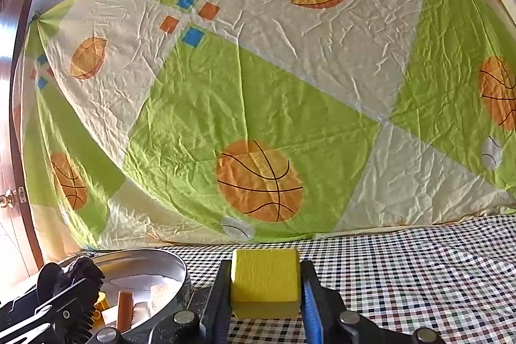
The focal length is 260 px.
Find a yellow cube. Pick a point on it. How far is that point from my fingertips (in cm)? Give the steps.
Where the fingertips would meet: at (266, 272), depth: about 12.9 cm
Yellow cube: at (264, 276), depth: about 10.5 cm
Forward = object depth - fingertip depth = 10.5 - 12.9 = -2.4 cm
Right of the fingertips: about -0.1 cm
Down from the fingertips: about -0.5 cm
Total distance = sqrt(forward^2 + right^2 + down^2) = sqrt((-2.4)^2 + (-0.1)^2 + (-0.5)^2) = 2.5 cm
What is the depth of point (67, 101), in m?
0.528
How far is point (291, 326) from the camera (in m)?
0.266
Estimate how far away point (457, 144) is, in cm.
38.9
